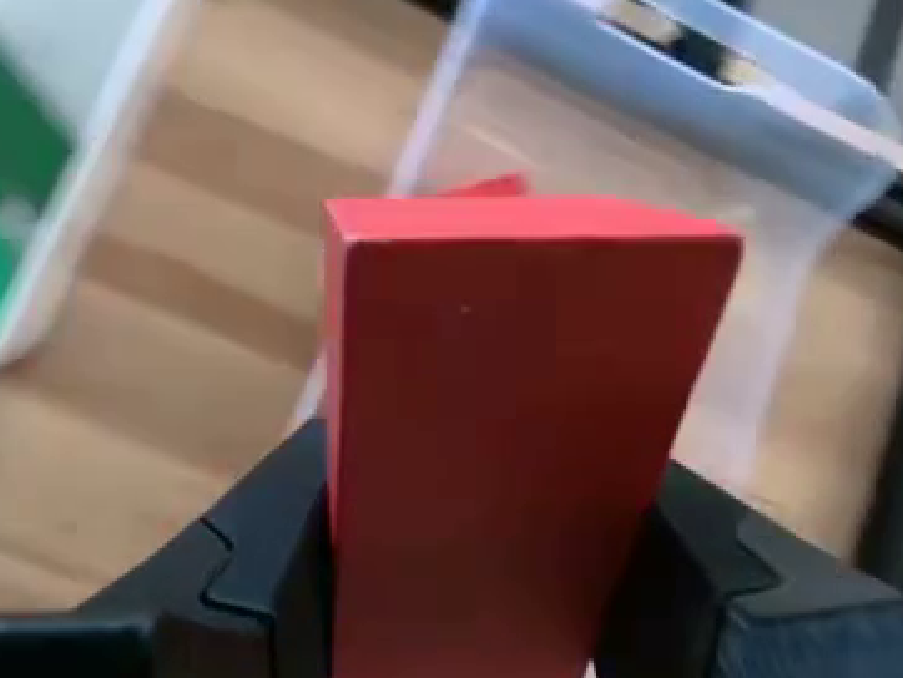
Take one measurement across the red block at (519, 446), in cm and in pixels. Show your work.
Actual span ≈ 3.1 cm
Endpoints: (327, 444), (669, 449)
Apparent span = √((669 − 327)² + (449 − 444)²) = 342 px
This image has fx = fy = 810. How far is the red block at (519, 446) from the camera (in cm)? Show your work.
Distance from the camera = focal length × actual span ÷ apparent span = 810 × 3.1 ÷ 342 = 7.3 cm
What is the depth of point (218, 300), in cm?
28.2
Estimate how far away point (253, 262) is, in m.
0.285
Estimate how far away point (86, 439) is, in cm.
26.8
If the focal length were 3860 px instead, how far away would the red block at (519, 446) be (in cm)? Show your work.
Distance from the camera = focal length × actual span ÷ apparent span = 3860 × 3.1 ÷ 342 = 35.0 cm
